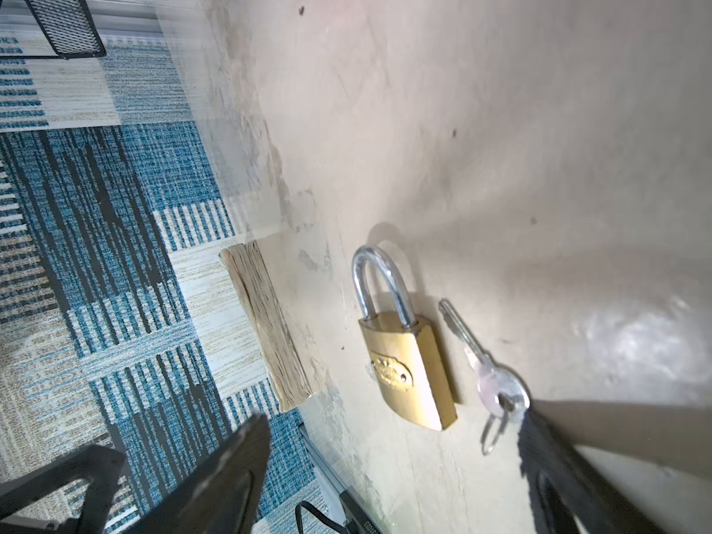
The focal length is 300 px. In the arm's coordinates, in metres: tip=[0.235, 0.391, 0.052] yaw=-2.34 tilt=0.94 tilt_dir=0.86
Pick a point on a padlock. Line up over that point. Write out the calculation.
Padlock: at (398, 332)
Where the gripper would land: (469, 377)
Offset right in the picture ≈ -0.023 m
Offset up in the picture ≈ 0.012 m
Picture right, in the arm's axes = (cos(yaw), sin(yaw)) = (cos(-2.34), sin(-2.34)) = (-0.696, -0.718)
Picture up, in the arm's axes = (-sin(yaw), cos(yaw)) = (0.718, -0.696)
Move = offset right · picture right + offset up · picture up = -0.023 · (-0.696, -0.718) + 0.012 · (0.718, -0.696) = (0.025, 0.008) m
Goal = tip + move = (0.235, 0.391) + (0.025, 0.008) = (0.260, 0.399) m
Distance to move = √(0.025² + 0.008²) = 0.026 m
Lined up before the move (within 0.02 m)? 0.026 ≥ 0.02, so no
